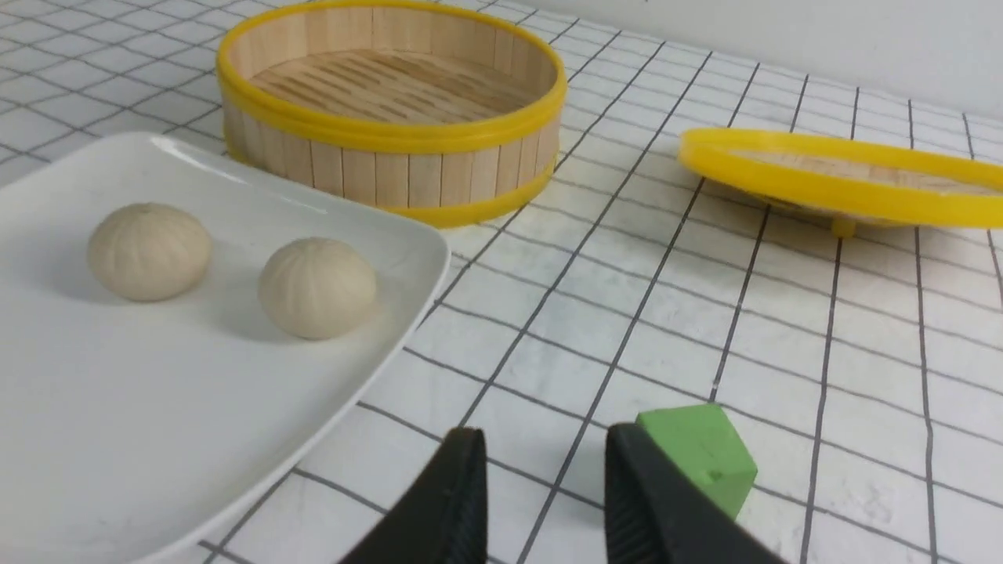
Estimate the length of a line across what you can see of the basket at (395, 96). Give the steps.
True span ≈ 21.8 cm
Opposite edges: (218, 52), (558, 148)
Span in the image = √((558 − 218)² + (148 − 52)²) = 353 px
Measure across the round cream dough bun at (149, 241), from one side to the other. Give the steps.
True span ≈ 4.6 cm
Opposite edges: (149, 203), (149, 301)
Span in the image = 301 − 203 = 98 px
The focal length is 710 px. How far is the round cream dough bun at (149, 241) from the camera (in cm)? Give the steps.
Distance = focal length × true span ÷ span in the image = 710 × 4.6 ÷ 98 = 33.3 cm
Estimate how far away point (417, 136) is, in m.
0.387
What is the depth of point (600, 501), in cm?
28.2
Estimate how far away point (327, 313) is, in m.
0.319
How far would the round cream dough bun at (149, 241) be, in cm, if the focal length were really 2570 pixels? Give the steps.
Distance = focal length × true span ÷ span in the image = 2570 × 4.6 ÷ 98 = 120.6 cm
